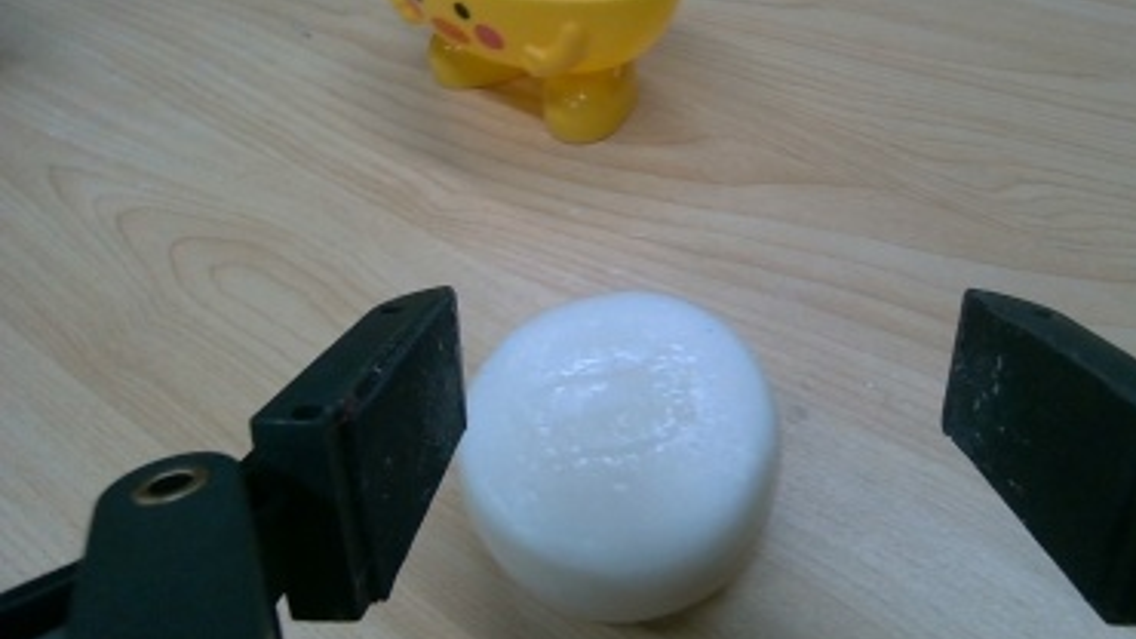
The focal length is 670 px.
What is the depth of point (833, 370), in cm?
17.5
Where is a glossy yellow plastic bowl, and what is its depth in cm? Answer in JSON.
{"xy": [548, 7], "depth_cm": 19.1}
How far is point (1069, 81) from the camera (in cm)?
24.3
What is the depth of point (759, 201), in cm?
21.3
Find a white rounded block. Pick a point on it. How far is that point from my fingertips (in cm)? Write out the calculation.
Where the fingertips would meet: at (702, 342), depth ≈ 11.2 cm
White rounded block: at (621, 440), depth ≈ 12.5 cm
Forward = object depth − fingertip depth = 12.5 − 11.2 = 1.3 cm
Right of the fingertips ≈ -1.4 cm
Down from the fingertips ≈ 1.9 cm
Distance = √(forward² + right² + down²) = √(1.3² + (-1.4)² + 1.9²) = 2.7 cm
